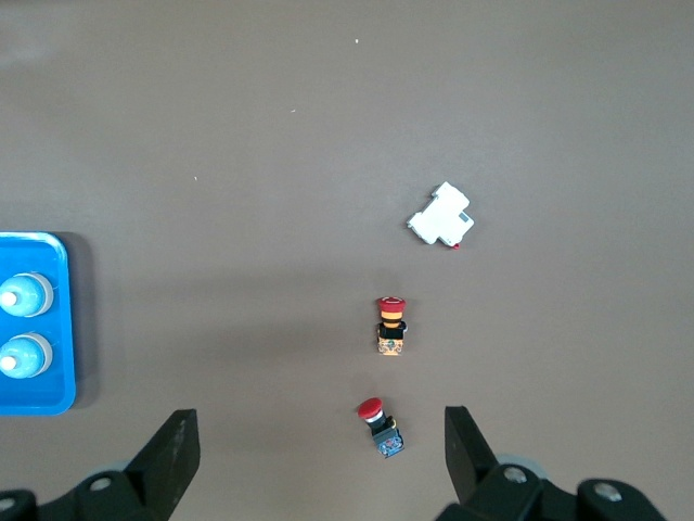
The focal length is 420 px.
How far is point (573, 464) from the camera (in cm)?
61.8
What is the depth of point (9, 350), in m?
0.575
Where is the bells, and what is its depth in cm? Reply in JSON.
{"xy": [24, 294], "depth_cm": 57.4}
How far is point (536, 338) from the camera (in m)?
0.601
